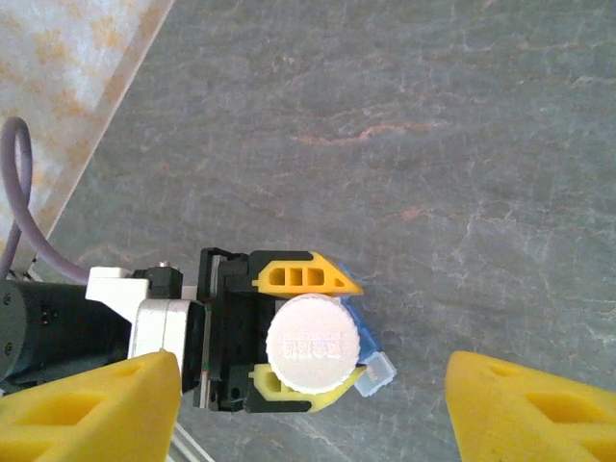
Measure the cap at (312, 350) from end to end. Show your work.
Actual size: about 4.2 cm
Edges: (312, 294), (312, 394)
Apparent size = 394 - 294 = 100 px
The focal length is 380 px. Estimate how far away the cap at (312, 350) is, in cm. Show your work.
Distance = focal length * actual size / apparent size = 380 * 4.2 / 100 = 16.0 cm
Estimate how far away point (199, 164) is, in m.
0.54
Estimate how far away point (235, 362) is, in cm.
22.9
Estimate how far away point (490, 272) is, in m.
0.36
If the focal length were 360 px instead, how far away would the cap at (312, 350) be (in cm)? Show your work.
Distance = focal length * actual size / apparent size = 360 * 4.2 / 100 = 15.1 cm
